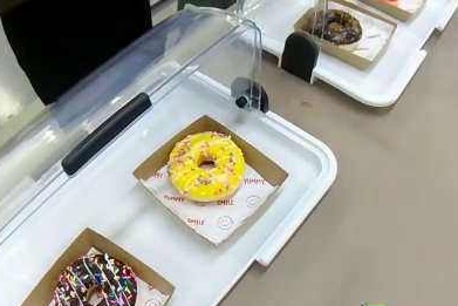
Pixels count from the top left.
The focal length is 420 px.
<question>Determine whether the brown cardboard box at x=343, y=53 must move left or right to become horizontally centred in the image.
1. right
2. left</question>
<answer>2.</answer>
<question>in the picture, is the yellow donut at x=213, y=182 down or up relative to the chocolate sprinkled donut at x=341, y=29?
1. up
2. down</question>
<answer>2.</answer>
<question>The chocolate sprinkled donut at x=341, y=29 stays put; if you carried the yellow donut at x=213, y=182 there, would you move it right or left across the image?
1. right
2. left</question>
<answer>1.</answer>
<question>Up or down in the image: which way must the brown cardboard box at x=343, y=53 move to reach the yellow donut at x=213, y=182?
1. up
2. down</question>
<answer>2.</answer>
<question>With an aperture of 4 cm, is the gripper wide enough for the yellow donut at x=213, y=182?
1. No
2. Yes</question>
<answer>1.</answer>
